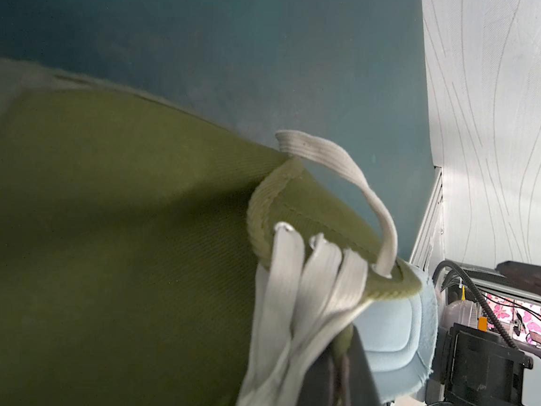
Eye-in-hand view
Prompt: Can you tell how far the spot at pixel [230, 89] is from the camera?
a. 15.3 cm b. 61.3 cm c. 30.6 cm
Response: a

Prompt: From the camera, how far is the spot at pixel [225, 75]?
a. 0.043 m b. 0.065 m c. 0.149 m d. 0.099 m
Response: c

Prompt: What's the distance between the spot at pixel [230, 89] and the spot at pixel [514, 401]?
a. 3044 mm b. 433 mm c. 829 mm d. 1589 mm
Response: b

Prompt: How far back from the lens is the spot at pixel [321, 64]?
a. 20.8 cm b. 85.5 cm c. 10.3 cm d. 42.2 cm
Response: a

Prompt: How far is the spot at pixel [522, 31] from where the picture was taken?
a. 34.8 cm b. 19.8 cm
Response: a

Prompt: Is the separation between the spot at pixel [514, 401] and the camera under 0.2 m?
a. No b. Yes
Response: a

